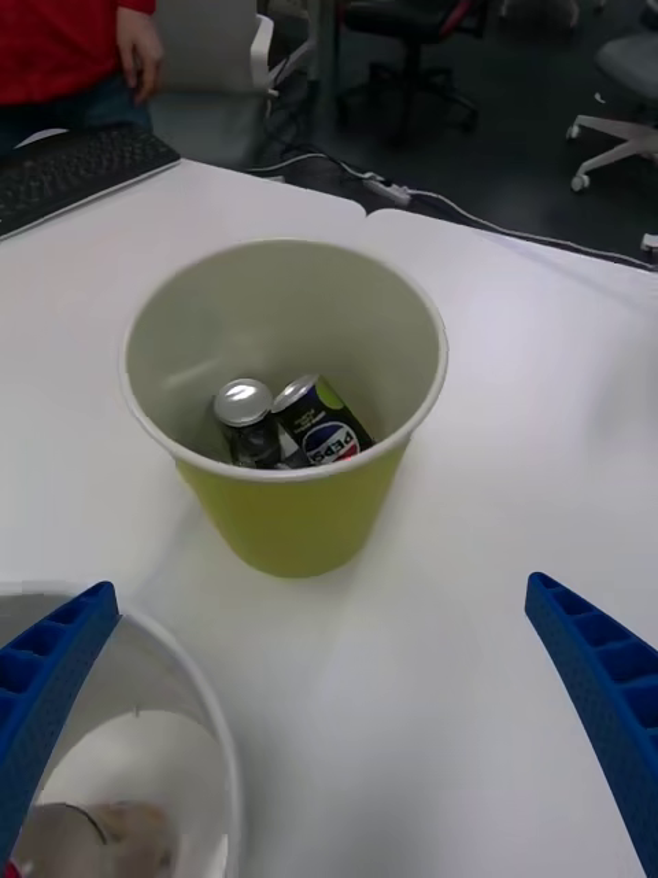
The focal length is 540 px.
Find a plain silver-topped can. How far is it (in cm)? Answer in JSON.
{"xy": [246, 414], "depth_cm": 45.6}
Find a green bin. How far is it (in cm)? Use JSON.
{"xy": [294, 528], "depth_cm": 36.3}
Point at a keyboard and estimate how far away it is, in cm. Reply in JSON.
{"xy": [70, 172], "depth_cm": 83.5}
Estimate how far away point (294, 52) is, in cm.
251.8
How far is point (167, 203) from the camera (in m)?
0.815
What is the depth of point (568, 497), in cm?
53.9
